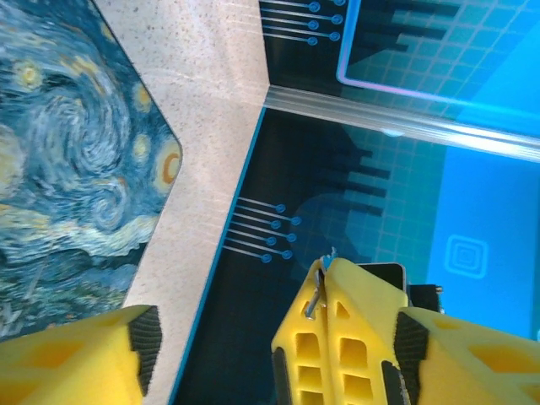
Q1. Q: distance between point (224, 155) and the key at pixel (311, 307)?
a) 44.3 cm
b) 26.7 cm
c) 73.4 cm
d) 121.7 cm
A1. a) 44.3 cm

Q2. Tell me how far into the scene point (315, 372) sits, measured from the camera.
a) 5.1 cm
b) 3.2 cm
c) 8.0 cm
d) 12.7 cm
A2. d) 12.7 cm

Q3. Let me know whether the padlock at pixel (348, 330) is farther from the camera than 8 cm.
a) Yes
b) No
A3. a) Yes

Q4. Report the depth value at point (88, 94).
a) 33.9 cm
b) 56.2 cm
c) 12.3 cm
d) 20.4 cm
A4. c) 12.3 cm

